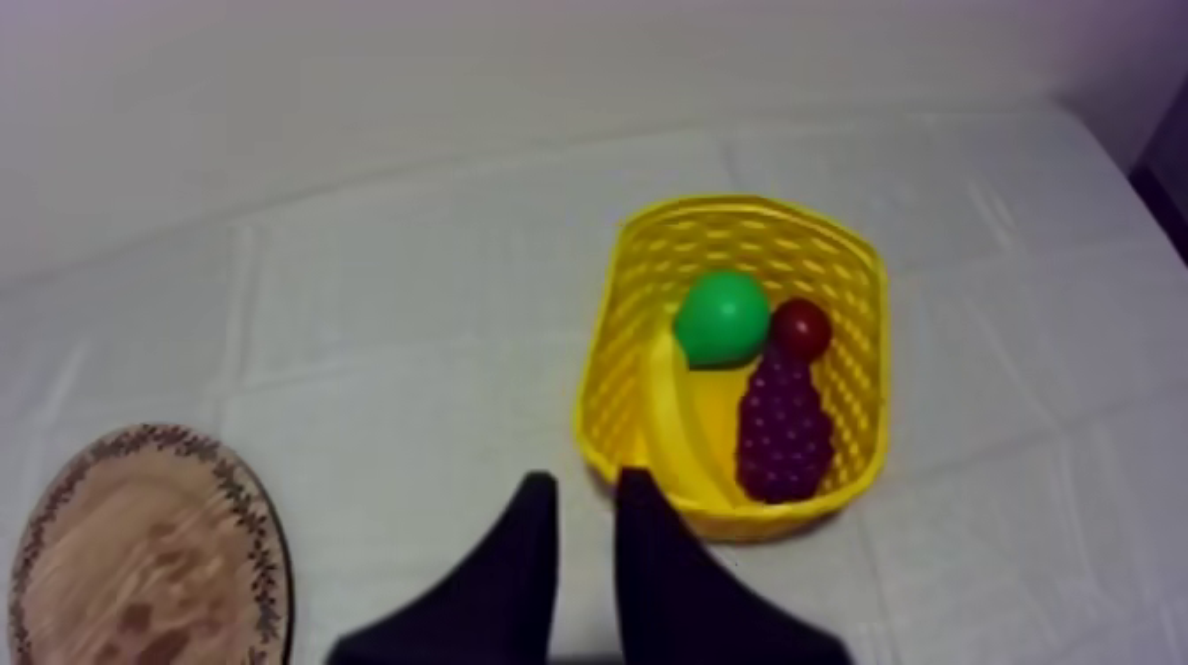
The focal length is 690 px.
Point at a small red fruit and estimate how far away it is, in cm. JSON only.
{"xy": [799, 331], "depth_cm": 46.8}
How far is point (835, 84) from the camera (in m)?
0.619
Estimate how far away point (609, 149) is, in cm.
62.0
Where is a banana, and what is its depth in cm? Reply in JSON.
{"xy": [676, 416], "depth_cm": 44.8}
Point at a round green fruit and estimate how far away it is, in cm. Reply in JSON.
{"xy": [723, 319], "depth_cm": 46.6}
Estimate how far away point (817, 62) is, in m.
0.599
